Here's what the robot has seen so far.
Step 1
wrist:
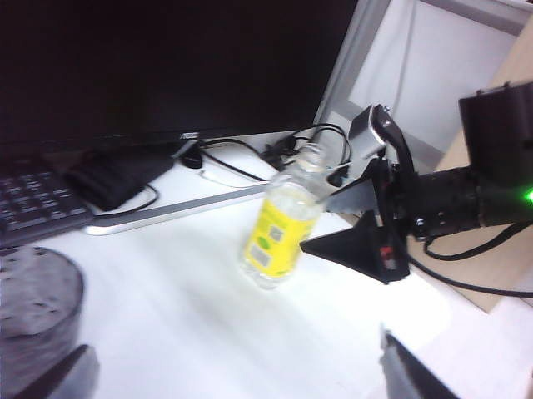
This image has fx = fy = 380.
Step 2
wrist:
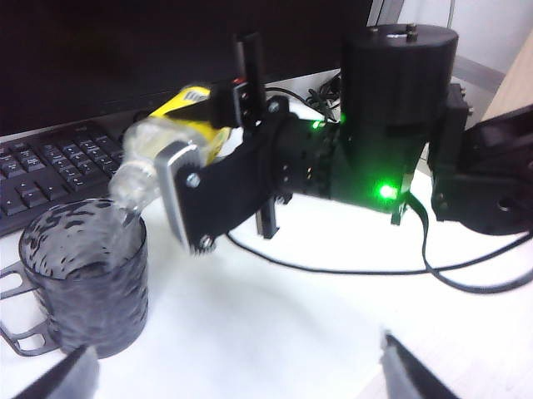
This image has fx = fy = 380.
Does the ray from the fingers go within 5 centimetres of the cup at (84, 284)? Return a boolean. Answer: false
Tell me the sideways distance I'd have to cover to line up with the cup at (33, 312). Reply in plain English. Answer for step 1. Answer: Looks like 17.6 centimetres left.
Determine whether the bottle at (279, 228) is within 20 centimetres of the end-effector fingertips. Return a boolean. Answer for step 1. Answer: false
